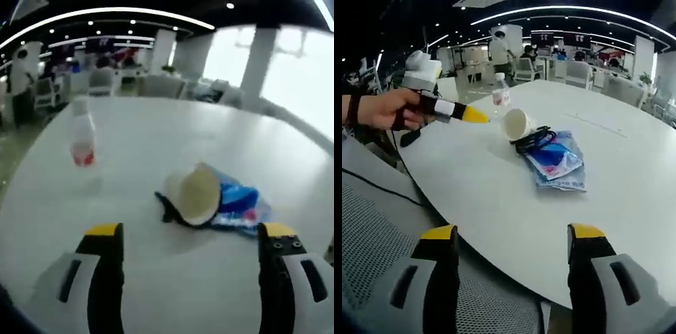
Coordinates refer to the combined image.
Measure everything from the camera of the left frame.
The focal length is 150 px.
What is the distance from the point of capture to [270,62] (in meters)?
1.744

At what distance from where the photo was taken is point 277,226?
0.253ft

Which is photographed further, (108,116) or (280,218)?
(108,116)

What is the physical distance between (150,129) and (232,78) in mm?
3529

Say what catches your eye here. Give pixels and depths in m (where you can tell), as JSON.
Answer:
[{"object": "round white counter", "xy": [169, 292]}, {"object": "clear plastic bottle", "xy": [83, 136]}, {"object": "paper cup", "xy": [193, 194], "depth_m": 0.189}, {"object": "flat blue-and-white packet", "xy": [239, 205], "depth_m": 0.249}, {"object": "black cord", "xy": [167, 208]}]

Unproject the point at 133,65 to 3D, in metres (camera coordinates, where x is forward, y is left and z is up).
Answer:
(4.464, 1.399, 3.698)

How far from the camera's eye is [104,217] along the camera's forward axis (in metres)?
0.234

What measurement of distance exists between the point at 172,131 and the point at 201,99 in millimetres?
2344

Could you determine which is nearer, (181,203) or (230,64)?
(181,203)

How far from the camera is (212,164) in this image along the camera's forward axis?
1.335ft

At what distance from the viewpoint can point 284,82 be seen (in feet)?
5.329

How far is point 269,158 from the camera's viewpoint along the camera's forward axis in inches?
19.59

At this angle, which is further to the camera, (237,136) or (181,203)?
(237,136)

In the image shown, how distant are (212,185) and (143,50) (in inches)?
235.93

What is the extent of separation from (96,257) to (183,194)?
0.133m

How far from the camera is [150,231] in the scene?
22.9 cm

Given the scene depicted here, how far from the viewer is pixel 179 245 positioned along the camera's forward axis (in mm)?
214

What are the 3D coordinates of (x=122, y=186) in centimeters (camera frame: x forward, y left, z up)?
(29.8, 9.4, -4.1)
